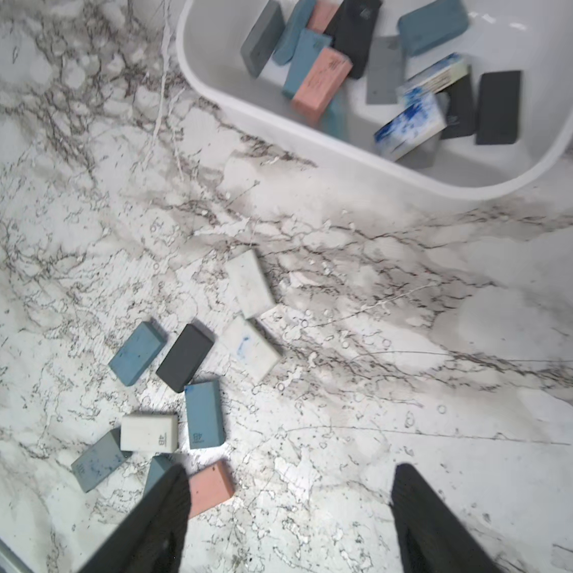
<question>In the picture, is moving to the white storage box at <557, 39> from the centre a move towards or away from the right edge?</question>
<answer>towards</answer>
<question>If the gripper needs to retreat from the teal eraser at <202, 395>, does it go left or right from the camera's viewpoint?</question>
<answer>right</answer>
<question>With y growing downward, would a filter keeping objects whose y is smaller than the y of the teal eraser at <202, 395> keep the dark grey eraser at <260, 43>?</question>
<answer>yes</answer>
